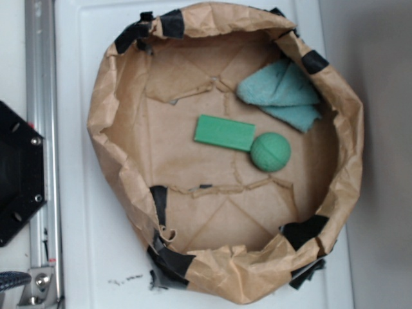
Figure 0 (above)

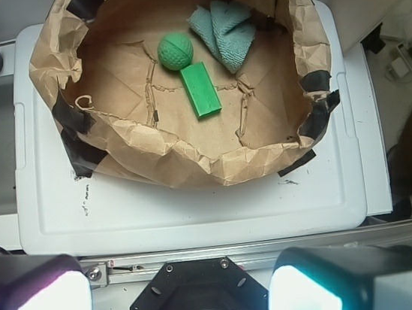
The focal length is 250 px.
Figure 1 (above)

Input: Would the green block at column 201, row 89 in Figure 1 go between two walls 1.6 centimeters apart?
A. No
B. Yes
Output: A
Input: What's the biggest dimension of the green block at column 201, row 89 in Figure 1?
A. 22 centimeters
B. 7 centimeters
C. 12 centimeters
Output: B
